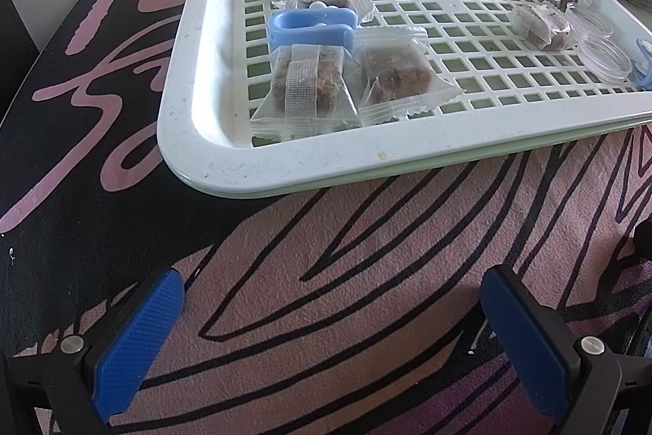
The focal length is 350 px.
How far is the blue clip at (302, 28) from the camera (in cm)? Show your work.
Physical span: about 3.9 cm
Edges: (267, 28), (355, 28)
Span in pixels = 355 - 267 = 88 px
Distance from the camera = focal length * physical span / span in pixels = 350 * 3.9 / 88 = 15.5 cm
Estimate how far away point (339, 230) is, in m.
0.125
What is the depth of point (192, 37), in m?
0.139
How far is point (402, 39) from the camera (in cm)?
14.2
